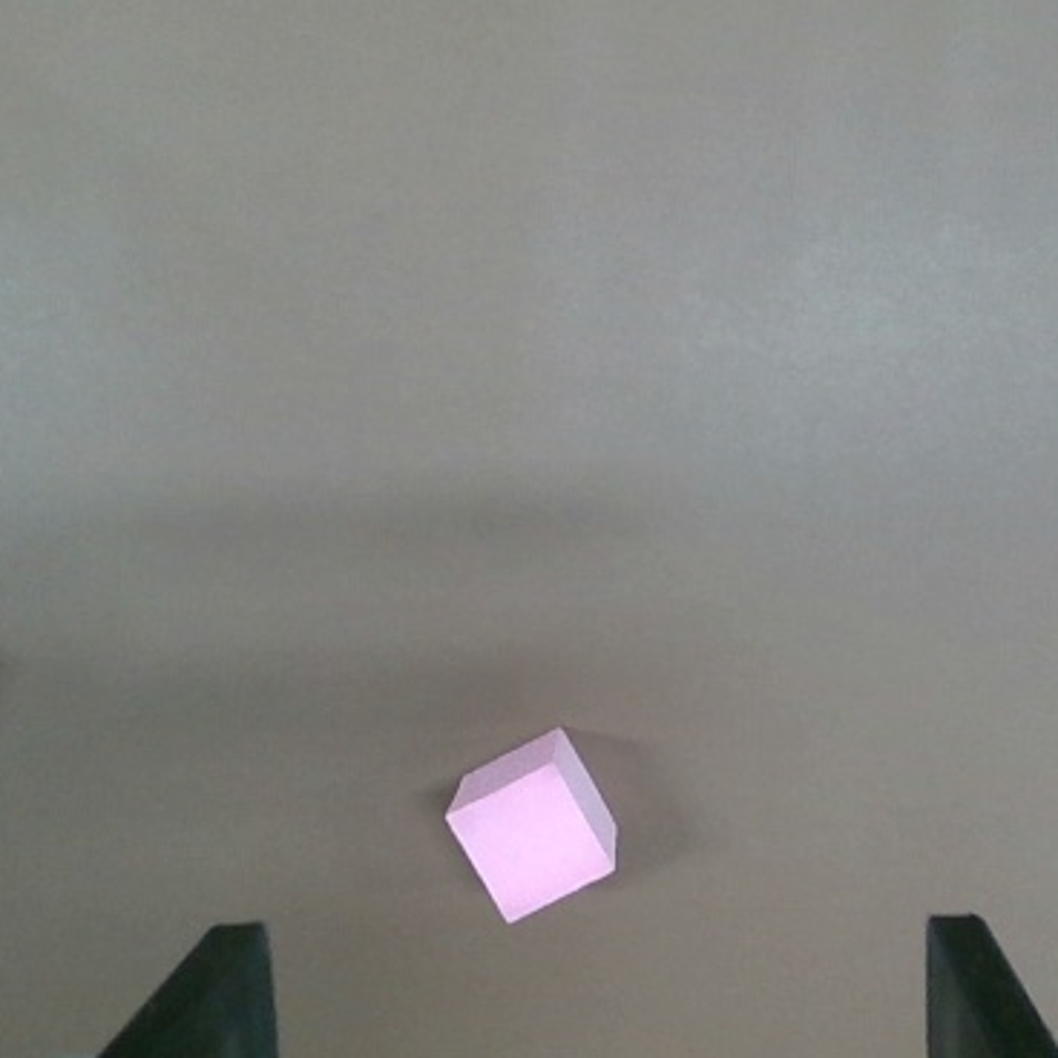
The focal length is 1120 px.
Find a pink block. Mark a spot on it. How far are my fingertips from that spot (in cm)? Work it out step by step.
Where the fingertips would meet: at (603, 932), depth ≈ 16.4 cm
Pink block: at (533, 823), depth ≈ 53.2 cm
Ahead = object depth - fingertip depth = 53.2 - 16.4 = 36.8 cm
Right of the fingertips ≈ -5.8 cm
Down from the fingertips ≈ 8.2 cm
Total distance = sqrt(ahead^2 + right^2 + down^2) = sqrt(36.8^2 + (-5.8)^2 + 8.2^2) = 38.1 cm
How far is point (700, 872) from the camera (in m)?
0.597
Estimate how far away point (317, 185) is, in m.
0.560
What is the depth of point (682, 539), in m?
0.578
